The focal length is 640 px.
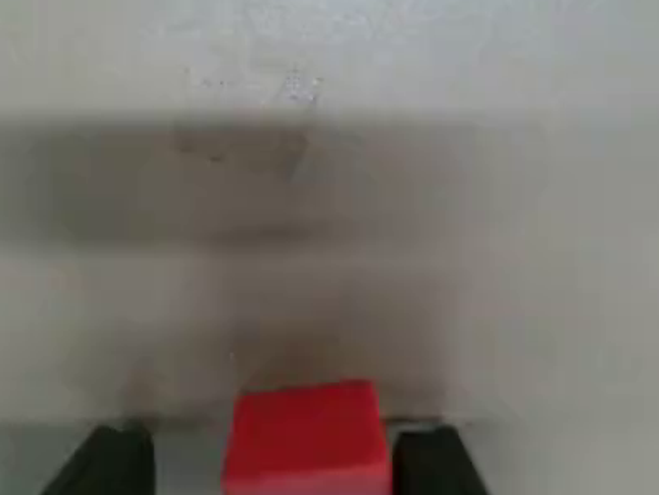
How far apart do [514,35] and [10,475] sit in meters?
0.164

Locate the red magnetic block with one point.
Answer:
(308, 494)

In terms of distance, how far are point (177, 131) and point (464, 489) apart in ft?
0.309

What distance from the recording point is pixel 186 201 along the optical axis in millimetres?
146

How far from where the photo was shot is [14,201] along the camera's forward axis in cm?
14.5

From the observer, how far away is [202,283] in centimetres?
15.1

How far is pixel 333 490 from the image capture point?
12.9 centimetres

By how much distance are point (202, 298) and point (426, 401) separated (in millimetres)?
61

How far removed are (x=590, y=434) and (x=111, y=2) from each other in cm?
15.5

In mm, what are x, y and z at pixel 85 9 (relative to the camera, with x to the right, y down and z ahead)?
(-52, -51, 134)

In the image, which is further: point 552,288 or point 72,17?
point 552,288

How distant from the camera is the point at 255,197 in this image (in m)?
0.146

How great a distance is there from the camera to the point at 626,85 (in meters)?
0.142

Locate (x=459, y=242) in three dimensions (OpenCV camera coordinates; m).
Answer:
(0.030, -0.001, 0.151)

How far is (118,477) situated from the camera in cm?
12.0

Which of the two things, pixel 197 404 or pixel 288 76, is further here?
pixel 197 404

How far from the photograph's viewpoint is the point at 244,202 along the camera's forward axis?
5.77 inches
